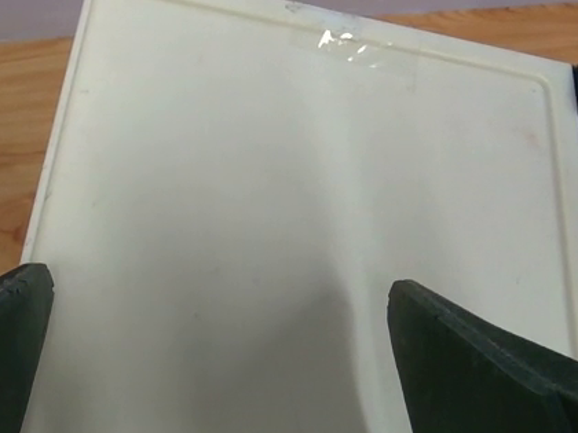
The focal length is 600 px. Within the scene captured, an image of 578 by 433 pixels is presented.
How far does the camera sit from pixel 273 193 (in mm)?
181

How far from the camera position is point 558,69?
222mm

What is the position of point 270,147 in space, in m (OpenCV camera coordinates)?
(-0.006, -0.021, 0.185)

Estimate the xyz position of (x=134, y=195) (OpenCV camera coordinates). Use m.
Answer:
(-0.045, -0.006, 0.167)

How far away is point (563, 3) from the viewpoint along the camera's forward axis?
595 millimetres

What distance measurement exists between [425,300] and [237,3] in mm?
120

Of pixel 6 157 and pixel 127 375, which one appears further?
pixel 6 157

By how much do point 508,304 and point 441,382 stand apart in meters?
0.08

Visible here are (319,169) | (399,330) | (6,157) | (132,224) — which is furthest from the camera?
(6,157)

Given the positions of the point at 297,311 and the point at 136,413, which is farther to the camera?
the point at 297,311

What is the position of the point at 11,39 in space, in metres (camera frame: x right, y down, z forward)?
(-0.206, -0.132, 0.418)

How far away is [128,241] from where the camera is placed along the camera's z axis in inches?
6.39

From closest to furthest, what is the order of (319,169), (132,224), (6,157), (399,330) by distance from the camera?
(399,330) → (132,224) → (319,169) → (6,157)

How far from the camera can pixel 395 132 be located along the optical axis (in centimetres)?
19.7

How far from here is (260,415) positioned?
160 millimetres

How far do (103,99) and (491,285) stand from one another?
0.427 feet

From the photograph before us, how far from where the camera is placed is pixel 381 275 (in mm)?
182

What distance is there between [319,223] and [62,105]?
85 mm

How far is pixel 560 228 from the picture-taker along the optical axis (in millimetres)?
200

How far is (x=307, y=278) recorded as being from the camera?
17.6 centimetres

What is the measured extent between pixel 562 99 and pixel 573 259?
0.06 m

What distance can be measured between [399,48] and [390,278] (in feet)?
0.26
